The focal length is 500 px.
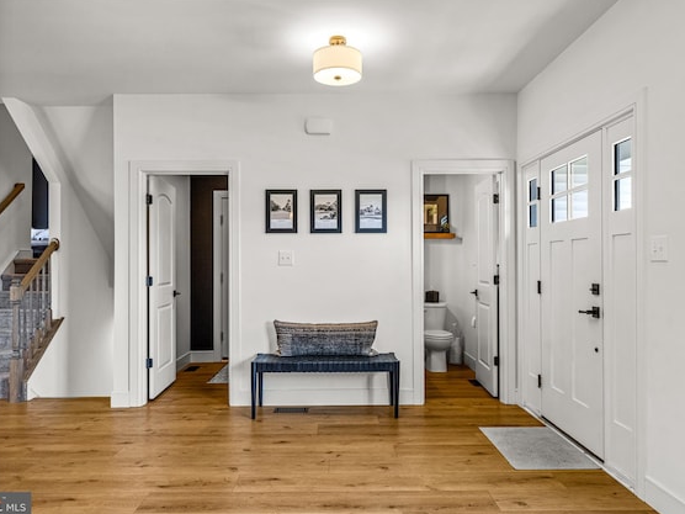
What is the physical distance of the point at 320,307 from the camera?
3999 millimetres

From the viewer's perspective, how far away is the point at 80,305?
4.59m

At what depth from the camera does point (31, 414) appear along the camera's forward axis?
3.80 metres

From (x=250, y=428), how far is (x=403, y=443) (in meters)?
1.07

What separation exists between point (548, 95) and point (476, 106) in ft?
2.25

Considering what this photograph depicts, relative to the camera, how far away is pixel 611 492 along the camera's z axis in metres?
2.47

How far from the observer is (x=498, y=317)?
4112mm

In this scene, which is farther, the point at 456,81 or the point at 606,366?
the point at 456,81

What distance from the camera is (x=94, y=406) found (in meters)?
4.03

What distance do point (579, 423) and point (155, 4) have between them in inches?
134

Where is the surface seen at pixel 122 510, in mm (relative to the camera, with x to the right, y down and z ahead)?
(-1025, 1182, 2301)

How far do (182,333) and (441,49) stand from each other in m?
4.04

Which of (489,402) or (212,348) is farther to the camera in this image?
(212,348)

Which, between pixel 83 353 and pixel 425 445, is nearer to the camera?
pixel 425 445

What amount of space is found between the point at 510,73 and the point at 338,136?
53.5 inches

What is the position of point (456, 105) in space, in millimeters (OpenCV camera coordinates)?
(919, -1224, 4005)

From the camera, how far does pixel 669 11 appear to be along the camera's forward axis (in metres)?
2.18

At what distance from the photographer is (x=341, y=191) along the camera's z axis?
13.1 feet

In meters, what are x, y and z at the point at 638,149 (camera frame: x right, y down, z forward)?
(1.42, -0.51, 2.39)

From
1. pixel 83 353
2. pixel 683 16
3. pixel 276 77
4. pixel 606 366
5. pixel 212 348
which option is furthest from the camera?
pixel 212 348

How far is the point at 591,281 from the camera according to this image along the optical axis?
2.88 meters

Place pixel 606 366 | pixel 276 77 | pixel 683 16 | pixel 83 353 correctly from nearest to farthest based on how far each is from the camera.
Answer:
pixel 683 16 < pixel 606 366 < pixel 276 77 < pixel 83 353

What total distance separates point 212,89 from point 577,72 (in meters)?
2.58
